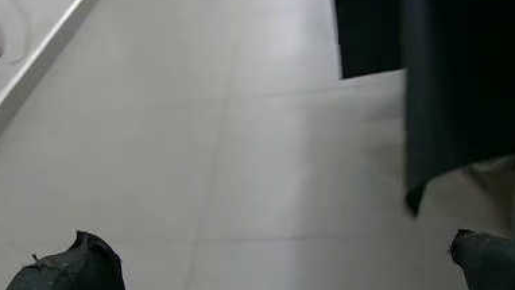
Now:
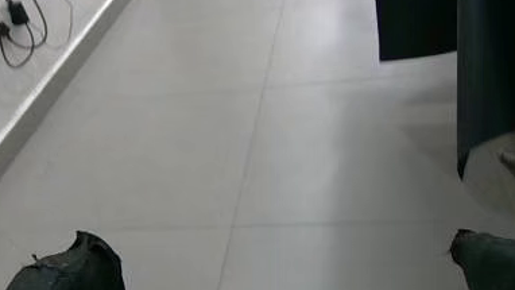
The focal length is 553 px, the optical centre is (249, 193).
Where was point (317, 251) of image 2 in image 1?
[284, 267]
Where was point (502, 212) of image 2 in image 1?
[465, 222]
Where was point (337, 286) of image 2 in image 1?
out of view
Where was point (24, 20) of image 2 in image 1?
out of view
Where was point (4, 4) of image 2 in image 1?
out of view
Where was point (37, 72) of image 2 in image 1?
out of view
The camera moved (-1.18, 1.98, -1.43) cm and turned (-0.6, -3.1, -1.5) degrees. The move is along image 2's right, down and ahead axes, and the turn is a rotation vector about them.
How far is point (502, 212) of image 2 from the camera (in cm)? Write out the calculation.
Same point in image 1: (465, 222)
Lens distortion: small
With the camera's turn undone = (465, 222) rotated by (0.6, 3.1, 1.5) degrees = (499, 223)
Shift in y = 223 - 212 = 11 px
Pixels from centre = 223 - 193 = 30 px
Depth = (focal length * move down - pixels from centre * move ahead) / shift = (553 * 1.98 - 30 * (-1.43)) / 11 = (1094.94 - (-42.9)) / 11 = 1137.84 / 11 = 103.4 cm
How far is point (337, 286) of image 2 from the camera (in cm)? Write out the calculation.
Same point in image 1: out of view, so can't triangulate
Estimated depth: about 98.5 cm
